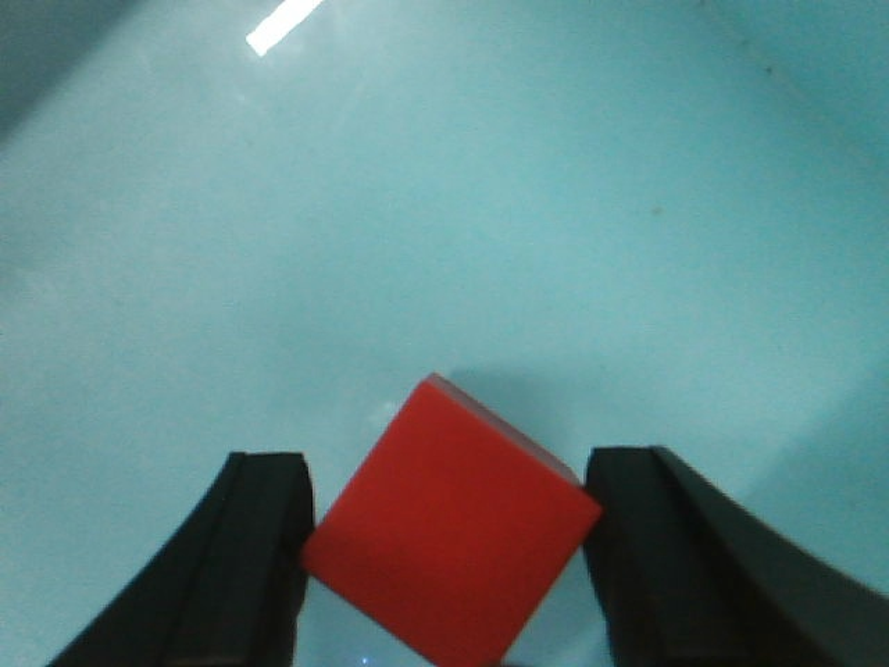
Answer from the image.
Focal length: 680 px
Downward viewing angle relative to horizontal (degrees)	88°
